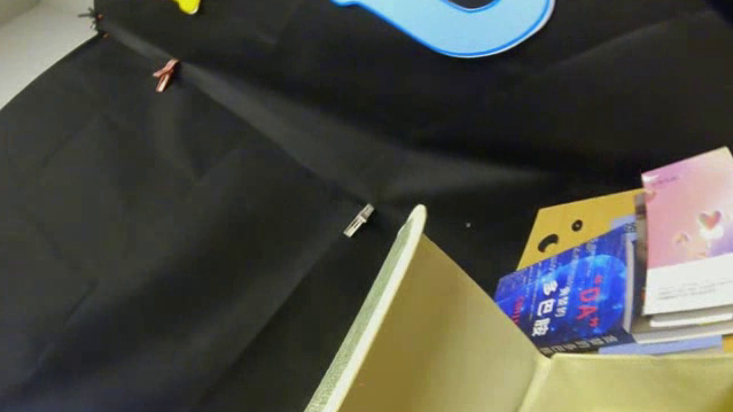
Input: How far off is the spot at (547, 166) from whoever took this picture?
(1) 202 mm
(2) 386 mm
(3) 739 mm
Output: (3)
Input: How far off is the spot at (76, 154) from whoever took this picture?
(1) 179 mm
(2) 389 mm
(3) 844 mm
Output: (3)
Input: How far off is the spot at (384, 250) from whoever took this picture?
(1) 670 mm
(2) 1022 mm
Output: (2)
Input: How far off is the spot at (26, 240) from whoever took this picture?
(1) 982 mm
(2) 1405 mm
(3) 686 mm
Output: (3)
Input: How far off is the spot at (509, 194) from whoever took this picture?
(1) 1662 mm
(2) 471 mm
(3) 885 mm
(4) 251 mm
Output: (3)
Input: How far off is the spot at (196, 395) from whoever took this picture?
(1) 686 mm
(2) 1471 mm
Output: (1)
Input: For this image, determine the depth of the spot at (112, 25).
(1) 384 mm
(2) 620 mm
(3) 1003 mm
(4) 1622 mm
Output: (3)
